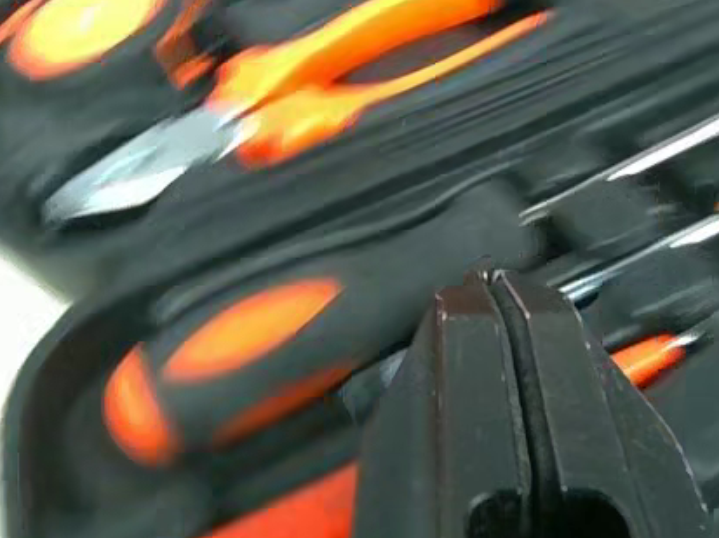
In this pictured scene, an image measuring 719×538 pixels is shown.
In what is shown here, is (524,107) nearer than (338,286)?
No

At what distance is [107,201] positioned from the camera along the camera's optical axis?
0.163m

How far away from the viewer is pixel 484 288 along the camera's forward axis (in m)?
0.091

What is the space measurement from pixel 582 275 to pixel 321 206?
55mm

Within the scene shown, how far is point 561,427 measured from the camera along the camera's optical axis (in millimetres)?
60

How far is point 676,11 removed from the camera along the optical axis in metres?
0.185

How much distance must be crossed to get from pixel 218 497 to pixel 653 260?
9.4 centimetres

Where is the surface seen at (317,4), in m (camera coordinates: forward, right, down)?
(0.202, -0.012, -0.077)

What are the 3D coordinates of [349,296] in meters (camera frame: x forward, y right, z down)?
(0.132, -0.002, 0.005)

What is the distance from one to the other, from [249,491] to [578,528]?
76 mm

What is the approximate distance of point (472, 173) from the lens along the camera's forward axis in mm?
152

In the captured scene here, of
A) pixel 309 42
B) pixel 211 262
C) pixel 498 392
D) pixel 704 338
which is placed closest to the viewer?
pixel 498 392

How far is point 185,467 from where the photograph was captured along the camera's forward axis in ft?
0.406

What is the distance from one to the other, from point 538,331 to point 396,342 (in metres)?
0.060

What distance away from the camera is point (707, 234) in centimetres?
13.8

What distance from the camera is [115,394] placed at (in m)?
0.127

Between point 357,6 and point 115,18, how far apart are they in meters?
0.064

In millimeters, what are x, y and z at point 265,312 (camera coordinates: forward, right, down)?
(130, -17, 8)

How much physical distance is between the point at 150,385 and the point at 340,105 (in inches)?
3.13

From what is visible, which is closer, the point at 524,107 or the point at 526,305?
the point at 526,305

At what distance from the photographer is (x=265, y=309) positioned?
13.0cm

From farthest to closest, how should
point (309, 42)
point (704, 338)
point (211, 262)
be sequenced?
point (309, 42), point (211, 262), point (704, 338)

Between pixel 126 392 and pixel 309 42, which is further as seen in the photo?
pixel 309 42
